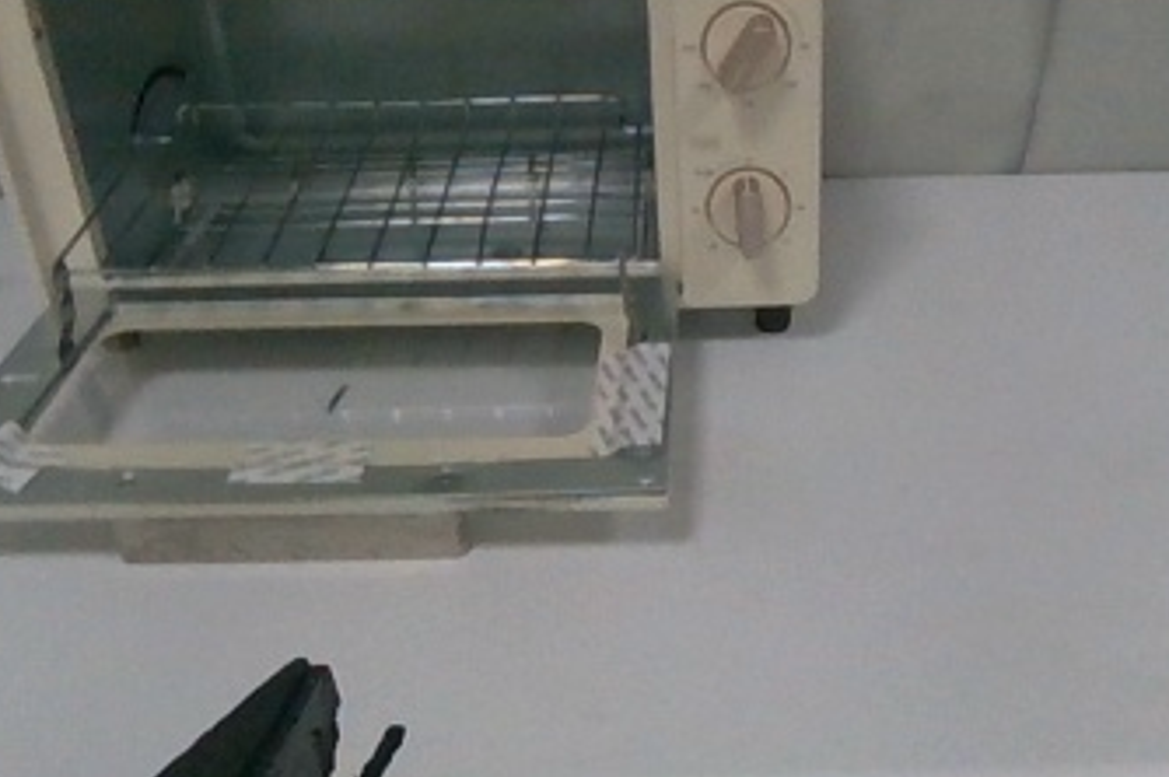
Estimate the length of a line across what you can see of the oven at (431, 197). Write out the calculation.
Physical size ~ 35.1 cm
Edges: (8, 197), (817, 197)
Size in the image = 817 - 8 = 809 px
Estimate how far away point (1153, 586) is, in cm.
51.5
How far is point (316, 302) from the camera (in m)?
0.623
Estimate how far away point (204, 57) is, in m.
0.735
